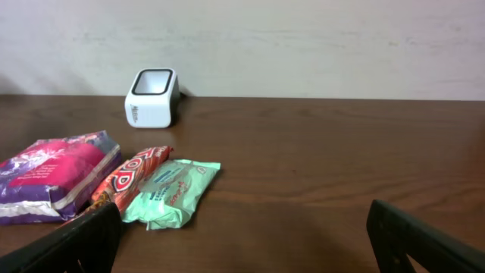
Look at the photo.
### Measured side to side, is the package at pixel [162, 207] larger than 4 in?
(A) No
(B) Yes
A

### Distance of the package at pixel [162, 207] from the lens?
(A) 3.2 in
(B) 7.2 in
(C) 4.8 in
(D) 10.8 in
D

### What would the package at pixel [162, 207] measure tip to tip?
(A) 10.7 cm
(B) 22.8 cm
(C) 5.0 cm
A

